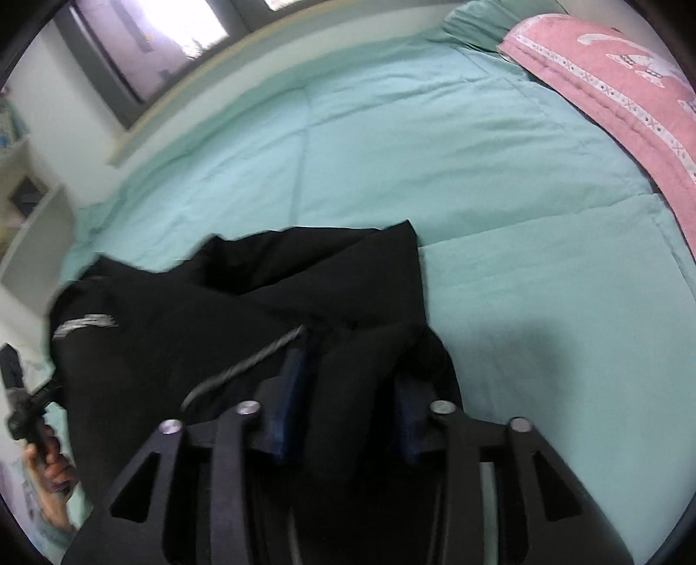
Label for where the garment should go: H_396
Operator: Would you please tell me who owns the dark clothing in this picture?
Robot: I'm sorry, but I can't tell who owns it from the photo.
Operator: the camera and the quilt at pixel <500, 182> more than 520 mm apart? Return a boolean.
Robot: false
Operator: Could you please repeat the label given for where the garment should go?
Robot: The label given for where the garment should go is H_396.
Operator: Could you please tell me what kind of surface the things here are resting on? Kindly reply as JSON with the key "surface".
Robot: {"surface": "a bed-like surface with a padded cover"}
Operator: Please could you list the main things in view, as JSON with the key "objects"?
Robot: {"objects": ["black garment with pale stripes", "light green padded cover", "pink patterned padded fabric item", "window", "black gripper jaws", "hand holding a black device"]}
